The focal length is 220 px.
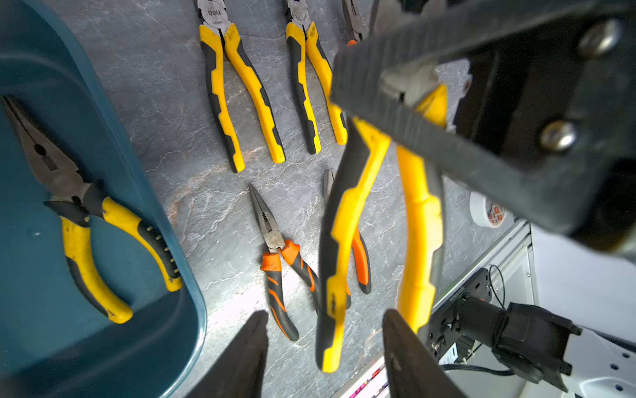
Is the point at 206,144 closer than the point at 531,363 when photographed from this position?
Yes

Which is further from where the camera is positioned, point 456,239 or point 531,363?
point 456,239

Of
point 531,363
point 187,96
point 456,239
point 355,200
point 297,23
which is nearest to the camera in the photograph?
point 355,200

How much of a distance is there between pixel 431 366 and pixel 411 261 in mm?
31

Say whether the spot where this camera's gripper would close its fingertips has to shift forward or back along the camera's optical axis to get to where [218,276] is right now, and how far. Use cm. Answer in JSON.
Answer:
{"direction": "forward", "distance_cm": 12.1}

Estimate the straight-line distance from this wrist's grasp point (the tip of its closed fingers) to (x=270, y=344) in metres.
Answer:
0.19

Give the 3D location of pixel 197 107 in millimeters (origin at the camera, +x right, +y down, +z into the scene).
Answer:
(-113, -75, 204)

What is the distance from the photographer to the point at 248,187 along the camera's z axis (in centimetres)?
22.6

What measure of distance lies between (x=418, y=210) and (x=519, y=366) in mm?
364

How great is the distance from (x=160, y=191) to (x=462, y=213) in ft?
1.48

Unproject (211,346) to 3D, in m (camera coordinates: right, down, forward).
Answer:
(-0.106, 0.136, 0.215)

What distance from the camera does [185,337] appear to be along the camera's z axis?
0.17 metres

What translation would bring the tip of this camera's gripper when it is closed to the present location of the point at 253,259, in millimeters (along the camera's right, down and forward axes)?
(-70, 11, 137)

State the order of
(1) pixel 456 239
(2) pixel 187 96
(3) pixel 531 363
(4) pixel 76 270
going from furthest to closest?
(1) pixel 456 239 > (3) pixel 531 363 > (2) pixel 187 96 > (4) pixel 76 270

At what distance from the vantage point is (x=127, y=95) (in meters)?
0.18

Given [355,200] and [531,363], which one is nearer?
[355,200]

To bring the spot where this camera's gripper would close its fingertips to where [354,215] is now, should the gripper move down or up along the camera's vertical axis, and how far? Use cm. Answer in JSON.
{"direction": "up", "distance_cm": 4.4}

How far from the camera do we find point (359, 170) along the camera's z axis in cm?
7.8

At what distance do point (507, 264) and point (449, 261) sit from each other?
0.712ft

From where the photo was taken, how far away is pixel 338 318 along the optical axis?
95 millimetres

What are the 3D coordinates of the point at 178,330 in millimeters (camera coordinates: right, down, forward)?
(-116, 103, 182)

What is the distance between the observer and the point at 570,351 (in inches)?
10.18

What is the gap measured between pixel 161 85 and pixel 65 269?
0.15m

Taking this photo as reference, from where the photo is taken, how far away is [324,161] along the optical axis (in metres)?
0.27

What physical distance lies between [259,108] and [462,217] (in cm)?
38.7

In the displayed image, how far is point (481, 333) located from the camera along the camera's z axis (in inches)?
13.37

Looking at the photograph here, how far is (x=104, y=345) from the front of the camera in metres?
0.17
